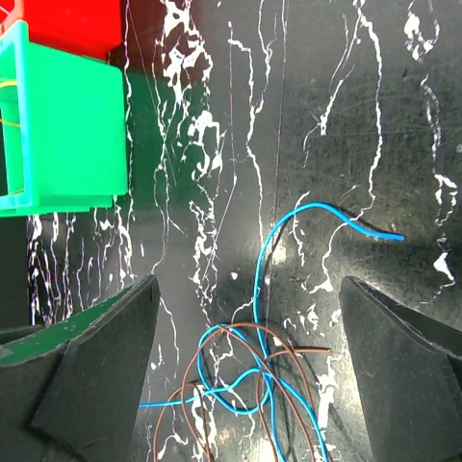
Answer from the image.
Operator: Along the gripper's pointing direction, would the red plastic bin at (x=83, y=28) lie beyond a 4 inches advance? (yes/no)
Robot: yes
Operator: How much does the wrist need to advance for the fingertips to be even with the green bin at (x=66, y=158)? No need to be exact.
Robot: 5 inches more.
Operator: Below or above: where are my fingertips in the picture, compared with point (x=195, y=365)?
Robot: The fingertips appear above point (x=195, y=365) in the picture.
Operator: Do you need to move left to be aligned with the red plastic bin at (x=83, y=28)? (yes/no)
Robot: yes
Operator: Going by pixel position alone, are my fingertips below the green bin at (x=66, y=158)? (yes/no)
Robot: Yes.
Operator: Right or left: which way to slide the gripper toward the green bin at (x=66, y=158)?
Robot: I'm going with left.
